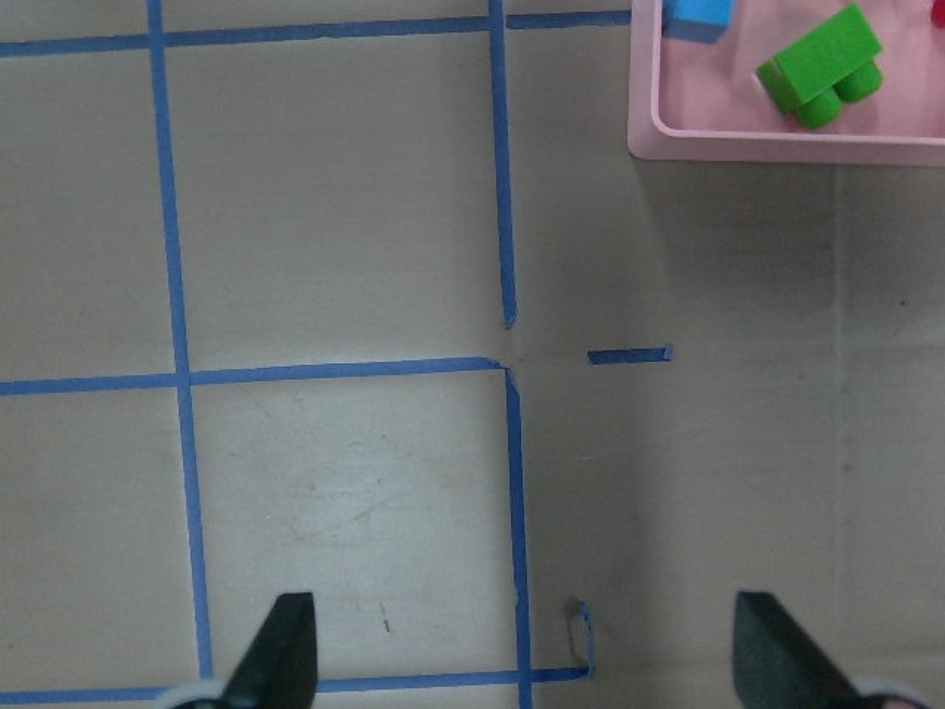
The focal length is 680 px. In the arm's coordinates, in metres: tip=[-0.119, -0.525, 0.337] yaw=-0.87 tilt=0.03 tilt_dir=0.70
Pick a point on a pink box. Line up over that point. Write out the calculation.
Pink box: at (700, 107)
Going straight down, the gripper lands at: (494, 401)
Gap right in the image ≈ 0.148 m
Gap up in the image ≈ 0.209 m
Image right, in the arm's axes = (cos(yaw), sin(yaw)) = (cos(-0.87), sin(-0.87)) = (0.645, -0.764)
Image up, in the arm's axes = (-sin(yaw), cos(yaw)) = (0.764, 0.645)
Move = gap right * image right + gap up * image up = 0.148 * (0.645, -0.764) + 0.209 * (0.764, 0.645) = (0.255, 0.022) m
Goal = tip + move = (-0.119, -0.525) + (0.255, 0.022) = (0.136, -0.503) m
Length of the move = sqrt(0.255^2 + 0.022^2) = 0.256 m
Lined up already (within 0.02 m)? 0.256 >= 0.02, so no
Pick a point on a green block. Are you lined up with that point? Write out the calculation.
Green block: at (824, 70)
Going straight down, the gripper lands at: (494, 401)
Gap right in the image ≈ 0.220 m
Gap up in the image ≈ 0.223 m
Image right, in the arm's axes = (cos(yaw), sin(yaw)) = (cos(-0.87), sin(-0.87)) = (0.645, -0.764)
Image up, in the arm's axes = (-sin(yaw), cos(yaw)) = (0.764, 0.645)
Move = gap right * image right + gap up * image up = 0.220 * (0.645, -0.764) + 0.223 * (0.764, 0.645) = (0.312, -0.024) m
Goal = tip + move = (-0.119, -0.525) + (0.312, -0.024) = (0.193, -0.549) m
Length of the move = sqrt(0.312^2 + (-0.024)^2) = 0.313 m
Lined up (within 0.02 m)? 0.313 >= 0.02, so no
